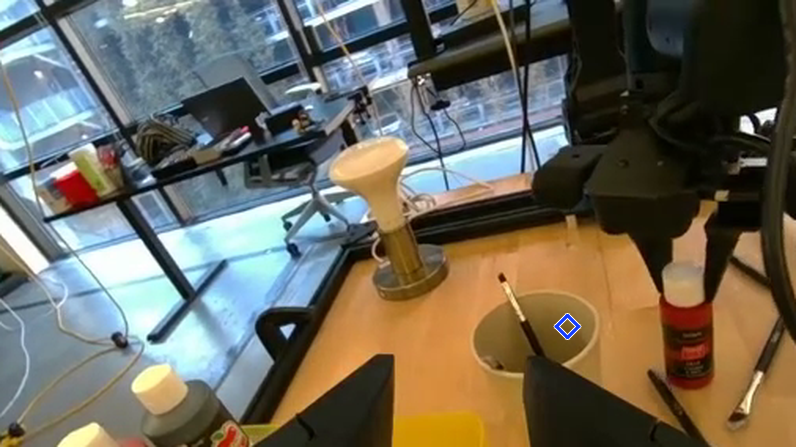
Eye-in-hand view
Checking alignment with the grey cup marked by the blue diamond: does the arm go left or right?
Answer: To grasp the grey cup marked by the blue diamond, the jaws have to slide right.
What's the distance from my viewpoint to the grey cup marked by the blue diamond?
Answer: From the viewpoint of this photo, the grey cup marked by the blue diamond is 35.2 cm away.
